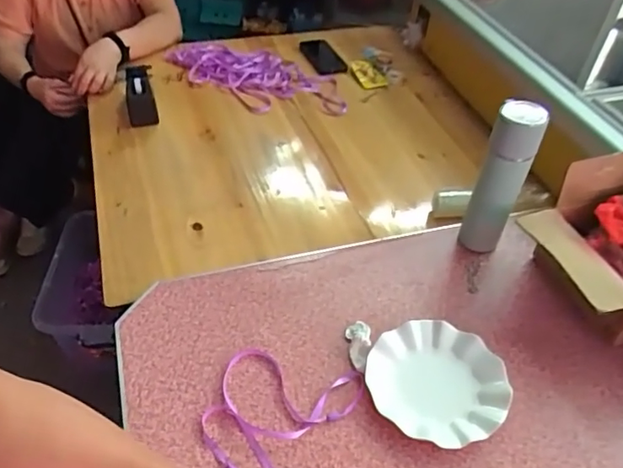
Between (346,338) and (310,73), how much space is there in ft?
2.700

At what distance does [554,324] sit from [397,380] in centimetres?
26.5

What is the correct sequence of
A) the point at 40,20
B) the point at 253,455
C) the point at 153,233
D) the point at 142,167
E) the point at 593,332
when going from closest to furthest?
the point at 253,455
the point at 593,332
the point at 153,233
the point at 142,167
the point at 40,20

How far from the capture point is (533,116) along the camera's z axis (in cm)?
74.6

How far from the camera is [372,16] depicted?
217.3 cm

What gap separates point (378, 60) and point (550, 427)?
3.237ft

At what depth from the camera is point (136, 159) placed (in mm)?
1140

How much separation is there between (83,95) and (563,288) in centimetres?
113.9

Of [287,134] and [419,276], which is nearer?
[419,276]

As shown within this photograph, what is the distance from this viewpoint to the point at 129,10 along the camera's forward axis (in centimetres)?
158.4

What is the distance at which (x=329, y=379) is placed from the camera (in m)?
0.711

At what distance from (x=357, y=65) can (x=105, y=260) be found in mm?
807

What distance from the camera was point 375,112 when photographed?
4.171 ft

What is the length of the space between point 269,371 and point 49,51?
1277mm

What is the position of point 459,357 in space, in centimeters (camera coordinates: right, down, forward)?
(20.7, 17.4, 73.9)

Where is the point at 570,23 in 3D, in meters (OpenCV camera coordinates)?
(0.745, -0.600, 1.649)

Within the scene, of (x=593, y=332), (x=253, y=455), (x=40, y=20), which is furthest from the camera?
(x=40, y=20)

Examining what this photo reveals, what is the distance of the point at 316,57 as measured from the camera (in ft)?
4.691

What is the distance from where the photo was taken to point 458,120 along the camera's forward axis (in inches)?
50.06

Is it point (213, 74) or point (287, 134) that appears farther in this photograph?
point (213, 74)

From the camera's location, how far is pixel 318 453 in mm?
637

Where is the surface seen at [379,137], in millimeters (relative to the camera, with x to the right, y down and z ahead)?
(147, -204, 1197)
